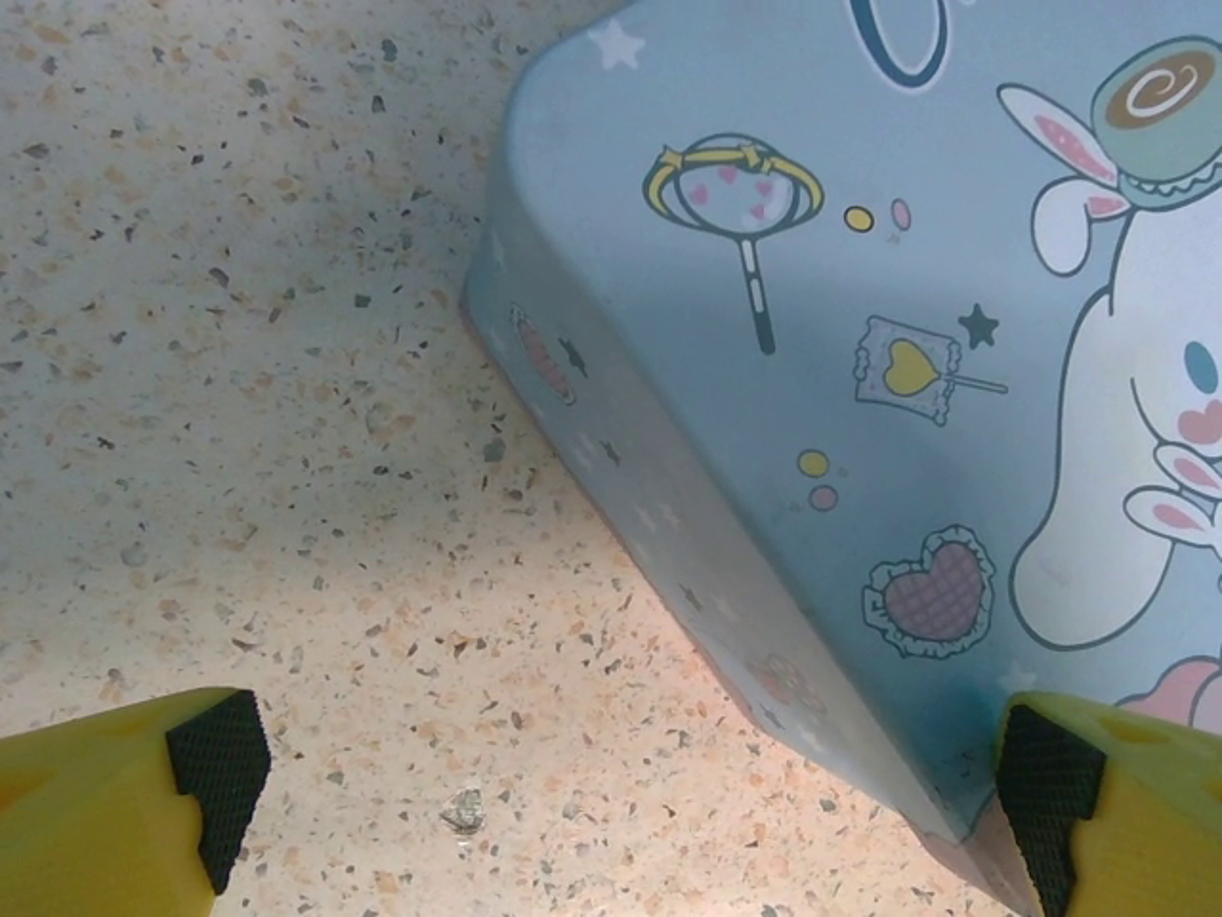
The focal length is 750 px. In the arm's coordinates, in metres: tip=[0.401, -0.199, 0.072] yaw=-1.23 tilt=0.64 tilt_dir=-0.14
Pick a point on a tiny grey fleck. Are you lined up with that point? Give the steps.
Tiny grey fleck: at (463, 812)
Spot straight below the gripper: (526, 651)
Offset right in the picture ≈ -0.013 m
Offset up in the picture ≈ -0.030 m
Picture right, in the arm's axes = (cos(yaw), sin(yaw)) = (cos(-1.23), sin(-1.23)) = (0.334, -0.942)
Picture up, in the arm's axes = (-sin(yaw), cos(yaw)) = (0.942, 0.334)
Move = offset right * picture right + offset up * picture up = -0.013 * (0.334, -0.942) + (-0.030) * (0.942, 0.334) = (-0.033, 0.002) m
New position = tip + move = (0.401, -0.199) + (-0.033, 0.002) = (0.368, -0.197) m
Distance to move = sqrt((-0.033)^2 + 0.002^2) = 0.033 m
Lined up (within 0.02 m)? 0.033 >= 0.02, so no
